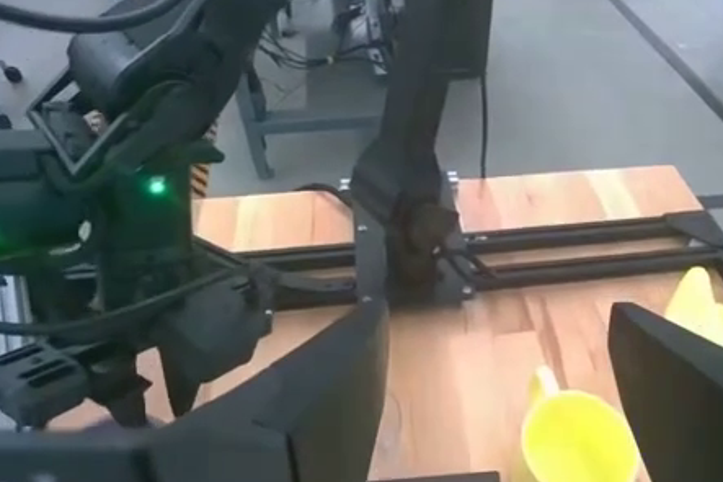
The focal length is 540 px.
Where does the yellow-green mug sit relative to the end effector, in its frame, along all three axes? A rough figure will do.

Right by 10 cm; down by 27 cm; forward by 26 cm.

